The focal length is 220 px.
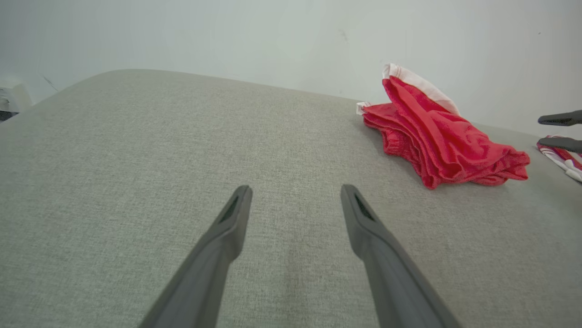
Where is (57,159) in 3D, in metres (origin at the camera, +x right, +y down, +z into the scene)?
(-0.210, 0.002, 0.193)

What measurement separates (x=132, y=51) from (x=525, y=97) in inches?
47.93

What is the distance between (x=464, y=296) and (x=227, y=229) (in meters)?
0.183

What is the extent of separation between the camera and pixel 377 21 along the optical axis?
56.5 cm

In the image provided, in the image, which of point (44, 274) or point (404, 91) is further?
point (404, 91)

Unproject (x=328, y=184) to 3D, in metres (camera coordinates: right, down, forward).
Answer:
(0.037, 0.026, 0.210)

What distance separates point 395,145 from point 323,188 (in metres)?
0.106

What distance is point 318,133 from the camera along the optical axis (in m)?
0.276

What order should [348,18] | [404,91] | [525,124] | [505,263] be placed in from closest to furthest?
[505,263], [404,91], [348,18], [525,124]

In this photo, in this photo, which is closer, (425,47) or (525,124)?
(425,47)

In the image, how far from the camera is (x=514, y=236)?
0.198 metres

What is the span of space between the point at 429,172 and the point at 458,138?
0.049m

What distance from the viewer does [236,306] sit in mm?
131

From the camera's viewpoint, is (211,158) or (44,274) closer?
(44,274)

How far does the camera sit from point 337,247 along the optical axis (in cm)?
16.6

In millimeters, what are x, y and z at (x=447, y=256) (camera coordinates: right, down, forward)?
(127, 80, 175)

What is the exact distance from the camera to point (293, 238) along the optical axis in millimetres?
167

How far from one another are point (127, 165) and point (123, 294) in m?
0.112

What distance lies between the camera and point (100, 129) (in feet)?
0.760

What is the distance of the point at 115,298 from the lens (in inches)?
4.94

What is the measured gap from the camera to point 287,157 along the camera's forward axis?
0.754 feet

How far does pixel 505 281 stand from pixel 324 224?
0.494ft

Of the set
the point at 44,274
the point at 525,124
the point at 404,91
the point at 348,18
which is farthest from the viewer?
the point at 525,124
